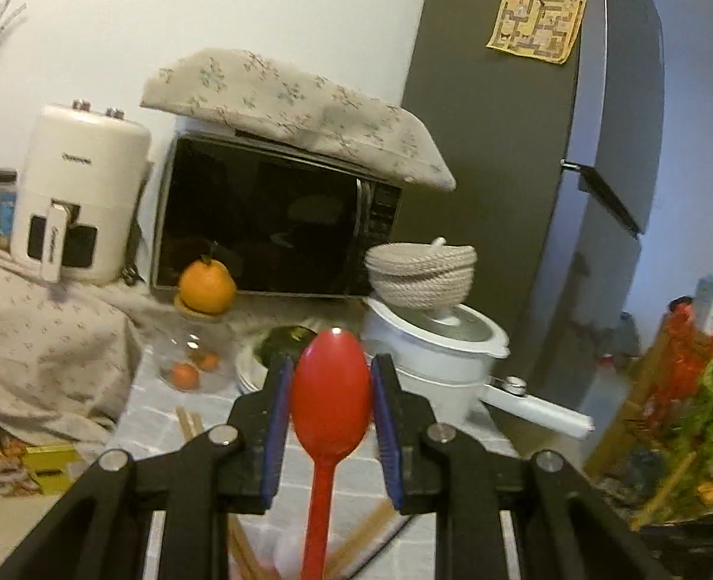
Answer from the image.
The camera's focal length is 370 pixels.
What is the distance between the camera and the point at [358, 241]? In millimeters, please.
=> 680 mm from the camera.
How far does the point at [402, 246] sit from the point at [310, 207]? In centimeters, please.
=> About 17.0 cm.
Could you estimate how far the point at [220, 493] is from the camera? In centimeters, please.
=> About 6.2 cm.
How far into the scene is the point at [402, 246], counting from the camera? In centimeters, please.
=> Approximately 58.3 cm.
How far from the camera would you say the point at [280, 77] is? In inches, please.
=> 19.0 in or so.
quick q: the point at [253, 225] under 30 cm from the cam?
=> no
